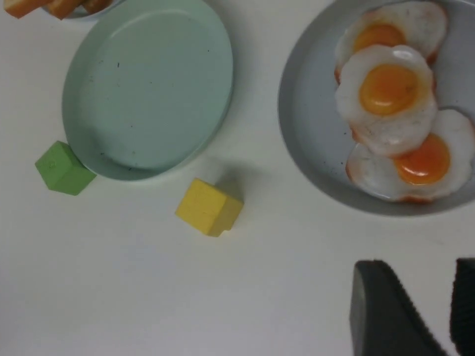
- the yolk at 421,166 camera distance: 31.7 cm
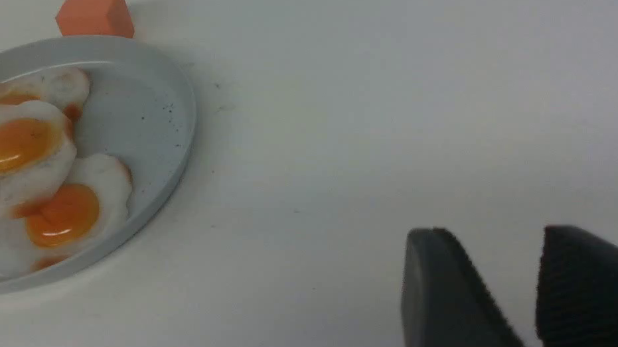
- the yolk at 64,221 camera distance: 29.7 cm
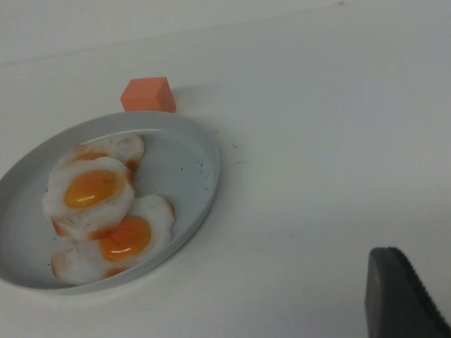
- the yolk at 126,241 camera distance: 29.7 cm
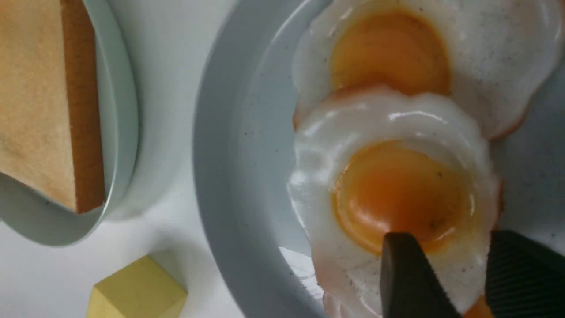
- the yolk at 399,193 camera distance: 12.3 cm
